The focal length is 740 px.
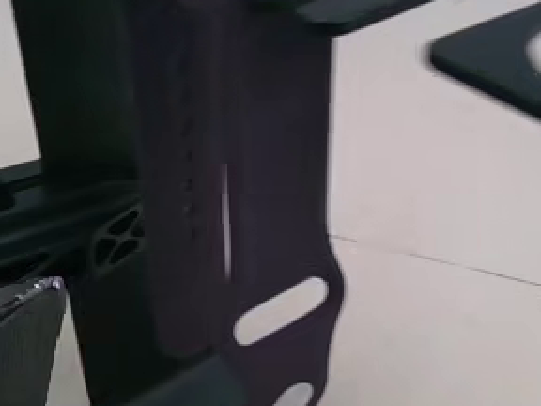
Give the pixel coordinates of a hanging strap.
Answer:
(237, 243)

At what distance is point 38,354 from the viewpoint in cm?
9.2

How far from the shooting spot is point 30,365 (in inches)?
3.50

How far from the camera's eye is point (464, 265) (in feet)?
1.028

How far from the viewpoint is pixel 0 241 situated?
6.08 inches

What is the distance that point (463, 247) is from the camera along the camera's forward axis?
0.325 metres

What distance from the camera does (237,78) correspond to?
0.389 ft

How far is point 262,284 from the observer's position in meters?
0.154

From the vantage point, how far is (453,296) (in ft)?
0.975
